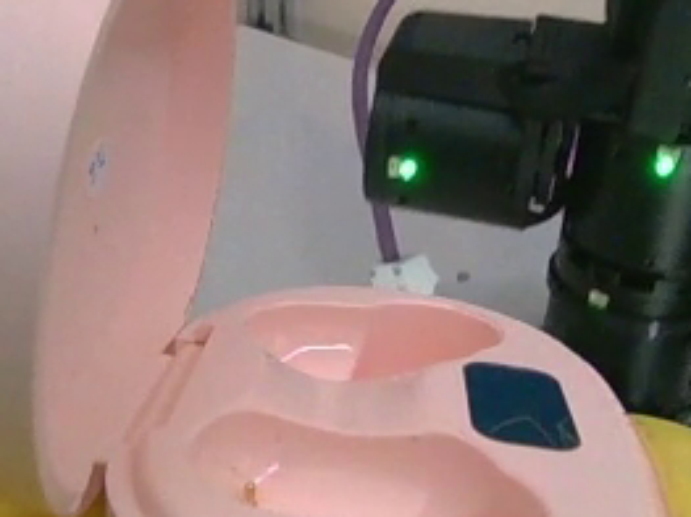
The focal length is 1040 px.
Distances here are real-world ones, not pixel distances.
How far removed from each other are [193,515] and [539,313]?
538mm

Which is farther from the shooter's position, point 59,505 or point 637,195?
point 637,195

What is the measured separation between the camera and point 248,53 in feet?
2.885

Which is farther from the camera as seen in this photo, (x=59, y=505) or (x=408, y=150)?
(x=408, y=150)

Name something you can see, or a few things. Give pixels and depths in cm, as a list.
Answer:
- pink charging case (387, 492): 7.8 cm

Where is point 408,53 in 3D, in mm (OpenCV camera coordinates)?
(21, -68, 336)

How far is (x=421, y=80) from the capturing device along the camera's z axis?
337mm

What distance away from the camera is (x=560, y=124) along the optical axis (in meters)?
0.336

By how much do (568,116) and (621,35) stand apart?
37mm

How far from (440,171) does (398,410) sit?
0.877ft

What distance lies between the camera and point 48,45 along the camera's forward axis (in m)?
0.065

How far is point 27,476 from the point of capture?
0.070 m

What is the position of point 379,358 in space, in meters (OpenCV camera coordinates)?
(0.003, 0.009, 0.101)

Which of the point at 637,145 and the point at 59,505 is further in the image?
the point at 637,145

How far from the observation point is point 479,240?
2.141 ft

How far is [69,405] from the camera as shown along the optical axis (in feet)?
0.258

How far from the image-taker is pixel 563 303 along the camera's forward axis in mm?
371
